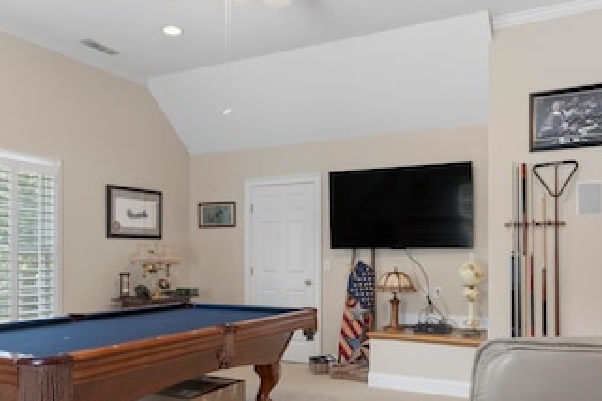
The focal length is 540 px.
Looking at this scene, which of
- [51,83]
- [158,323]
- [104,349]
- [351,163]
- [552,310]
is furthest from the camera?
[351,163]

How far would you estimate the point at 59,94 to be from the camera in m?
4.96

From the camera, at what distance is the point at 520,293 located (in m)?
4.21

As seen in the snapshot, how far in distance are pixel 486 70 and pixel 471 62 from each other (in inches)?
5.6

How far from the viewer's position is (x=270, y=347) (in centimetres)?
359

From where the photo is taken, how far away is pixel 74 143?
5072 millimetres

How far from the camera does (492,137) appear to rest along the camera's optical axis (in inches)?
176

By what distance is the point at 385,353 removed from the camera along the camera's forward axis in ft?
15.6

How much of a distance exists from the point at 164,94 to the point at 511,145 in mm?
3605

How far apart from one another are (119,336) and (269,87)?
3.40 m

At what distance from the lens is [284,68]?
5.39 m

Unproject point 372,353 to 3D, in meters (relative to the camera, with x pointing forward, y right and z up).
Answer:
(4.83, 0.65, -1.40)

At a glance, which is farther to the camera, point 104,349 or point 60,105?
point 60,105

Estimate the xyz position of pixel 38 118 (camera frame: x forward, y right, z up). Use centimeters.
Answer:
(476, -228, 69)

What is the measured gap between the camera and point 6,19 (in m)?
4.44

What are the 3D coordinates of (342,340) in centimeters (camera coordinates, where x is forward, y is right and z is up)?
(542, 42, -143)

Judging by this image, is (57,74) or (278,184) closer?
(57,74)

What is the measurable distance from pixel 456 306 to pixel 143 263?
122 inches

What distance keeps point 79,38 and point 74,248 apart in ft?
6.08

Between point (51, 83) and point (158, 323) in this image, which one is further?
point (51, 83)

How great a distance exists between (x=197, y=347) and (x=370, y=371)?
248cm

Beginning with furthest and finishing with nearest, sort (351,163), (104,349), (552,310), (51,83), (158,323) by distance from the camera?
(351,163) → (51,83) → (552,310) → (158,323) → (104,349)

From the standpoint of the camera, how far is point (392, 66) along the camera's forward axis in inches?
198
